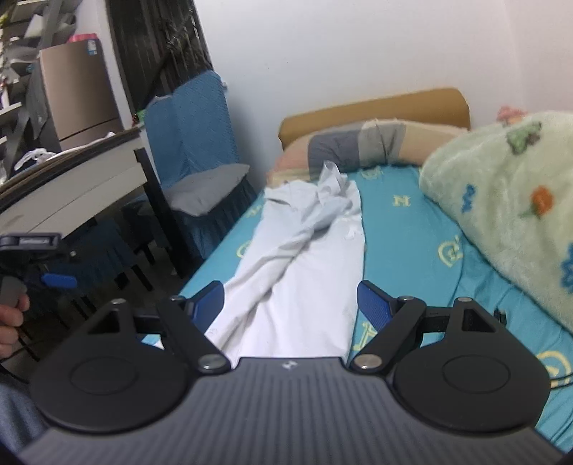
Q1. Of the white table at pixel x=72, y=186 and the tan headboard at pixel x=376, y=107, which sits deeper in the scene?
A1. tan headboard

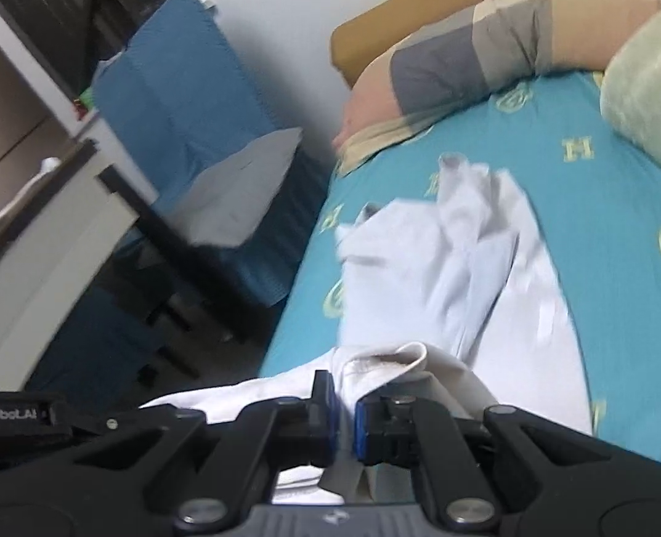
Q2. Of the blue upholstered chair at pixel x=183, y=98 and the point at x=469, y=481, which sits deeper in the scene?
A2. blue upholstered chair at pixel x=183, y=98

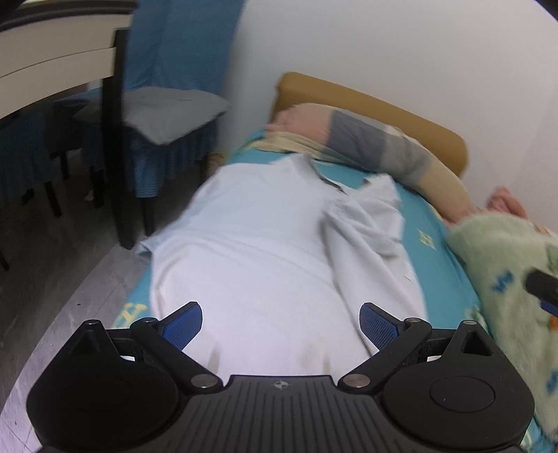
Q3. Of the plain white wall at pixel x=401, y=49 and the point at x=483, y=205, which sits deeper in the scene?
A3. point at x=483, y=205

